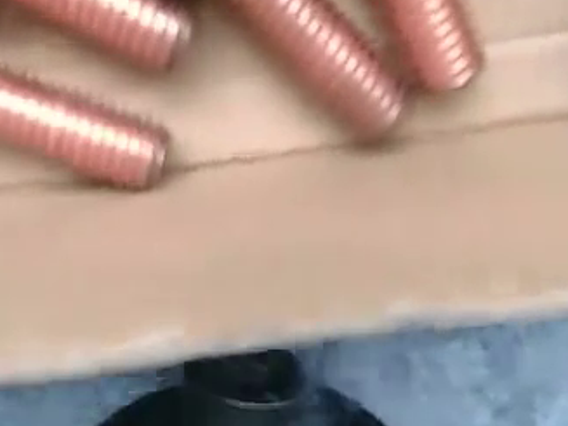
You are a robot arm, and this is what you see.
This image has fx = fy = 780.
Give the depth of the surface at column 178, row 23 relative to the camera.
8.7 centimetres
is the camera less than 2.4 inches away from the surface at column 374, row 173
No
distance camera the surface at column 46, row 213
9.4 centimetres
